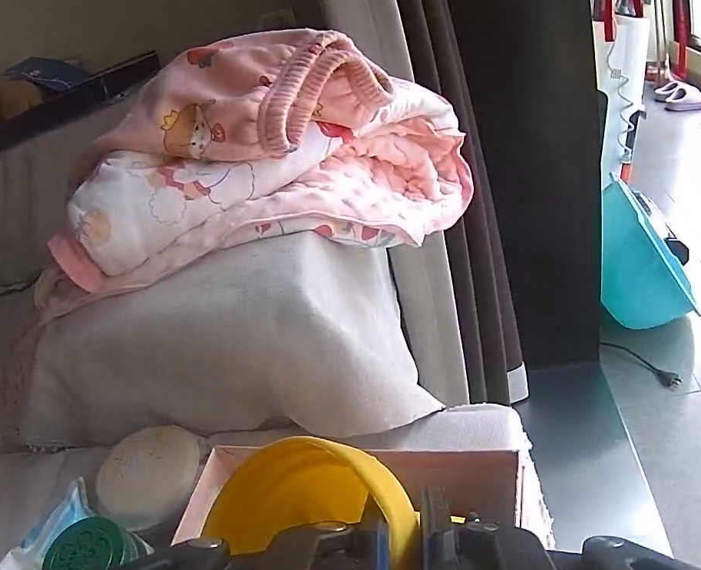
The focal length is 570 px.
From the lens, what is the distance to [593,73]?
0.815 metres

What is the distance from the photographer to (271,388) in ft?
1.272

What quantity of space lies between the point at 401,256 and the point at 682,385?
699mm

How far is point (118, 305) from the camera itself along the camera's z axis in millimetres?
412

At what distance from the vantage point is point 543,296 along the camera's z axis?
102.1 cm

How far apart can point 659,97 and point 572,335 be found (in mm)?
2033

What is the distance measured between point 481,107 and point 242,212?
528 millimetres

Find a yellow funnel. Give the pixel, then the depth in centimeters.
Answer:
(288,492), 14.4 centimeters

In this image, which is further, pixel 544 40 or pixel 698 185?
pixel 698 185

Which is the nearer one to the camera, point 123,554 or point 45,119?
point 123,554

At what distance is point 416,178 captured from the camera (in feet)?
1.920

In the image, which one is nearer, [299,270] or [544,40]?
[299,270]

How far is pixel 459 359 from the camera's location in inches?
33.54

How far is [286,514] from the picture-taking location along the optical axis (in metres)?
0.142

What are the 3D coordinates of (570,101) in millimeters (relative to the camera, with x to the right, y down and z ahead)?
(340, -303, 837)

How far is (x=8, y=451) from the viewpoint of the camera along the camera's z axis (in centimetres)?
62.1

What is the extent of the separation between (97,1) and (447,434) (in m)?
1.151

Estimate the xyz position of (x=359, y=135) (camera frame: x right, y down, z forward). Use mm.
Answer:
(6, -128, 478)
